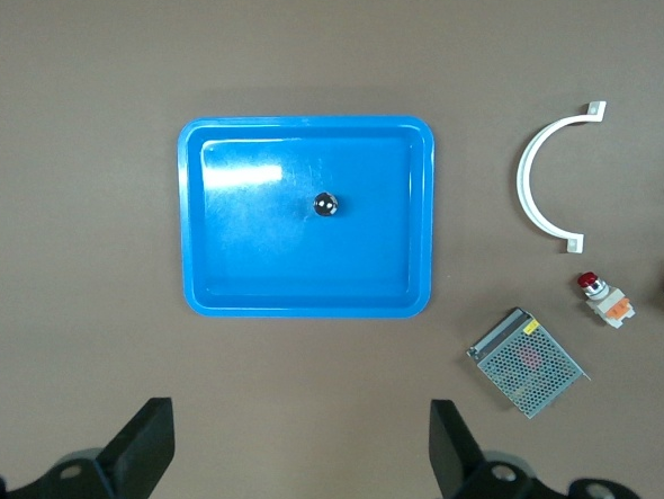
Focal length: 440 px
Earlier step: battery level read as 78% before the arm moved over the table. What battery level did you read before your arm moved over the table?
78%
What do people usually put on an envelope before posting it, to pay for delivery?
A postage stamp
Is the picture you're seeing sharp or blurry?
Mostly sharp
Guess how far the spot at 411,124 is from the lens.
22.1 in.
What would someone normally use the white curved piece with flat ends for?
It looks like a handle, used for pulling open a drawer or door.
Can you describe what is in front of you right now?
A blue tray with a small dark, shiny round object in it sits on a plain grey-brown surface, with a white curved handle, a red-topped part and a perforated metal box to its right, and two black gripper fingers at the bottom edge.
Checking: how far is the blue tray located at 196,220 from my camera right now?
Estimated at 23.5 in.
